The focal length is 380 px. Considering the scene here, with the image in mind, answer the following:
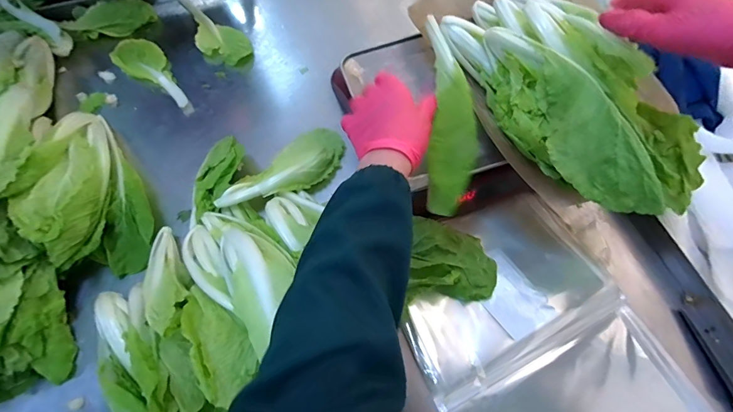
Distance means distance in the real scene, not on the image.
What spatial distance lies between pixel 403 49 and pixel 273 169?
0.853 feet

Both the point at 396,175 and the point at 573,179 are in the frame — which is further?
the point at 573,179

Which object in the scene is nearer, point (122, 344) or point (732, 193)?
point (122, 344)

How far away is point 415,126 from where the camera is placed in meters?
0.378

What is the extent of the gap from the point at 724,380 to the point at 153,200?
826 mm

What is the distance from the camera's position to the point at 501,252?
20.23 inches

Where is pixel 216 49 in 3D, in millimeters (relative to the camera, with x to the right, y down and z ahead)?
(-284, -296, 711)

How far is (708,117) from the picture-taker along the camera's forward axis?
1.975 ft

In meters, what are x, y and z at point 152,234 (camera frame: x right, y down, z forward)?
(-0.308, 0.041, 0.541)

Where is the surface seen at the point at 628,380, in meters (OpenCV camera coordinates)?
(0.315, 0.209, 0.452)

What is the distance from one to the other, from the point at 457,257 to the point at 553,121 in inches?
7.80

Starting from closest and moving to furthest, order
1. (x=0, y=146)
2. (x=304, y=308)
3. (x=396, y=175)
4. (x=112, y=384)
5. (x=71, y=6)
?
(x=304, y=308) < (x=396, y=175) < (x=112, y=384) < (x=0, y=146) < (x=71, y=6)

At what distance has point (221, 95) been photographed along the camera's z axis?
27.20 inches

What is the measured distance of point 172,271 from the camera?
51.4 centimetres

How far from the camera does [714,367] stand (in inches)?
18.64

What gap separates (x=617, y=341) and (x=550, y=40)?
0.371m

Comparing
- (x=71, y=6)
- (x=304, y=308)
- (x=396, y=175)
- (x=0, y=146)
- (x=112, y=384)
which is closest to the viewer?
(x=304, y=308)

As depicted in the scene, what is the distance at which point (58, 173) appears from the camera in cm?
53.1

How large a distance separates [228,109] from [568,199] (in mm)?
578

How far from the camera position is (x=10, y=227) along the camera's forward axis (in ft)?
1.569

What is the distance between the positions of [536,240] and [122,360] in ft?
1.837

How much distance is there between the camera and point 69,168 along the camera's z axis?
21.41 inches

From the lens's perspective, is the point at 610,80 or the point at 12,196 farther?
the point at 12,196
